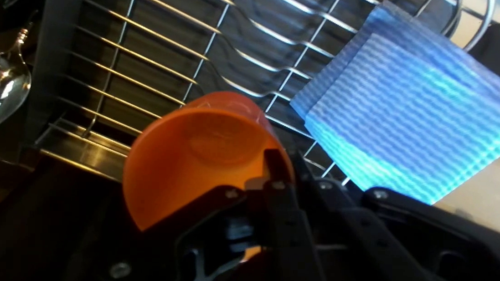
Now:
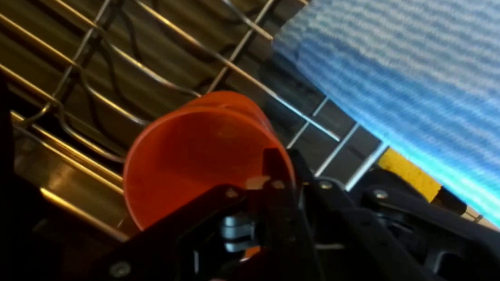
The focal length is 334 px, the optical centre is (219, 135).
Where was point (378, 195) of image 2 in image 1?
on the gripper
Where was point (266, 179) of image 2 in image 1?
on the gripper
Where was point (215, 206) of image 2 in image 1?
on the gripper
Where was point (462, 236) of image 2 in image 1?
on the gripper
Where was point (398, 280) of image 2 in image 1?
on the gripper
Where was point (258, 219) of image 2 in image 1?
on the gripper
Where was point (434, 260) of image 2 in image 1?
on the gripper
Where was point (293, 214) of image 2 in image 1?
on the gripper
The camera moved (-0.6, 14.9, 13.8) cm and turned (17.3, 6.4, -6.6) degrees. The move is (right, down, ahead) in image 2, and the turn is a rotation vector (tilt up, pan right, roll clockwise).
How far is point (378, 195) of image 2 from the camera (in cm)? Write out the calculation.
Same point in image 1: it moves with the camera, so can't triangulate
Estimated depth: about 11.9 cm
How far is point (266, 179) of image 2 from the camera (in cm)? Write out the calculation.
Same point in image 1: it moves with the camera, so can't triangulate
Estimated depth: about 13.4 cm
